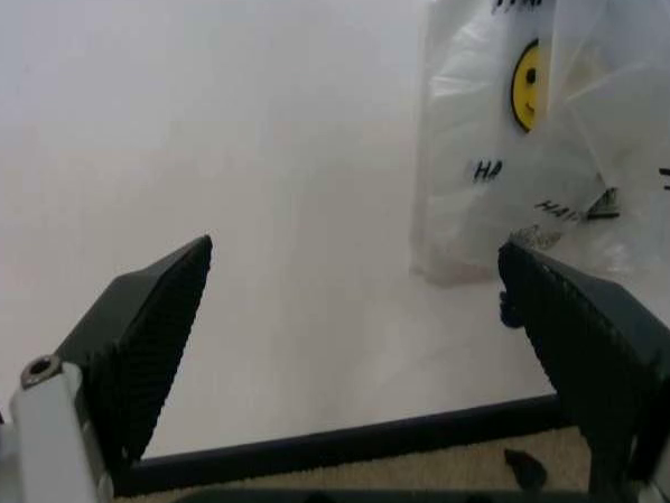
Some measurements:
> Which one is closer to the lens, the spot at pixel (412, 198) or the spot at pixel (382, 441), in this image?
The spot at pixel (412, 198).
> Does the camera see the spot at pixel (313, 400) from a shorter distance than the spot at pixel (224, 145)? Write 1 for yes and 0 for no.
0
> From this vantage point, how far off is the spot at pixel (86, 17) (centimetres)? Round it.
Approx. 39 centimetres.
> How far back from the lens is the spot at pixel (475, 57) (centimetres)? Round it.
Approx. 42 centimetres.
